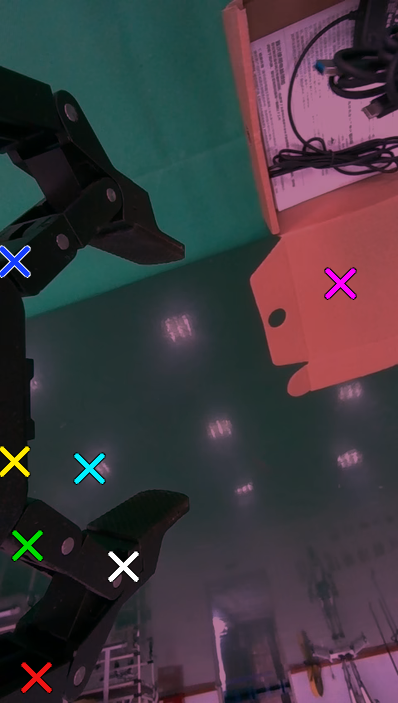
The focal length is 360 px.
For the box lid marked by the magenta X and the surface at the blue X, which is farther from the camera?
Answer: The box lid marked by the magenta X.
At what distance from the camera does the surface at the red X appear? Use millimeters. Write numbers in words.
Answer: Seventy-six millimetres.
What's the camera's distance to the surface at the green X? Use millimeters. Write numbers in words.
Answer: Seventy millimetres.
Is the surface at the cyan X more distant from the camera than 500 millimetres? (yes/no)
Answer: Yes.
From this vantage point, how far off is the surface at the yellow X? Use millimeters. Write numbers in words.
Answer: Sixty-six millimetres.
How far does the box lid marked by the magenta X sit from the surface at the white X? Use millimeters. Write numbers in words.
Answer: Three hundred seventy-one millimetres.
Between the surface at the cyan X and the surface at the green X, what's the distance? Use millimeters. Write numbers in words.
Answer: Six hundred eighty-four millimetres.
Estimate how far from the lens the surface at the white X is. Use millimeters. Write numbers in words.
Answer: One hundred one millimetres.
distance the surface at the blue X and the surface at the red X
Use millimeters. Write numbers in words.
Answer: Eighty-seven millimetres.
